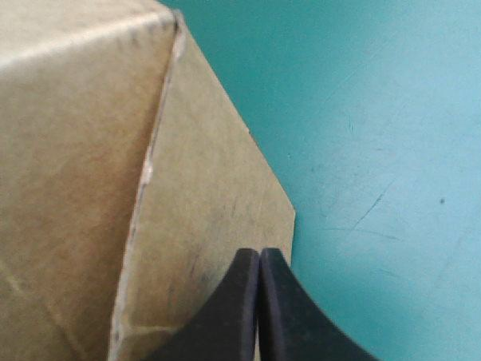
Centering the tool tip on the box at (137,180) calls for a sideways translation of thirty millimetres to the left.
